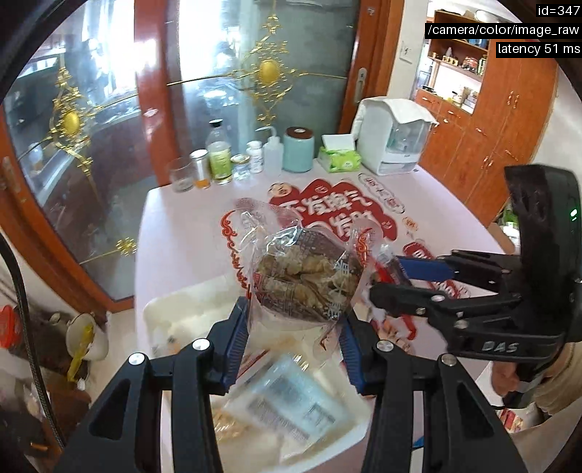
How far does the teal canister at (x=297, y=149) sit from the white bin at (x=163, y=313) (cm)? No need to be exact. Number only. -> 58
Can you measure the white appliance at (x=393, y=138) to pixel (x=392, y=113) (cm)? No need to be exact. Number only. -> 11
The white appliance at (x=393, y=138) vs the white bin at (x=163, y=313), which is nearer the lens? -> white bin
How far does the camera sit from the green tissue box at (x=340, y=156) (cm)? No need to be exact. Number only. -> 71
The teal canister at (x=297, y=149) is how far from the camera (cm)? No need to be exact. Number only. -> 65
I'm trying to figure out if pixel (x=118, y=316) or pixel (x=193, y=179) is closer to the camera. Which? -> pixel (x=193, y=179)
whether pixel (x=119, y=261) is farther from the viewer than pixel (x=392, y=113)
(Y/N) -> Y
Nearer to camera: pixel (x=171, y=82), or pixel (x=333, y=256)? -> pixel (x=333, y=256)
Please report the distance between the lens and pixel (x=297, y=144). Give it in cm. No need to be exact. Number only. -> 64
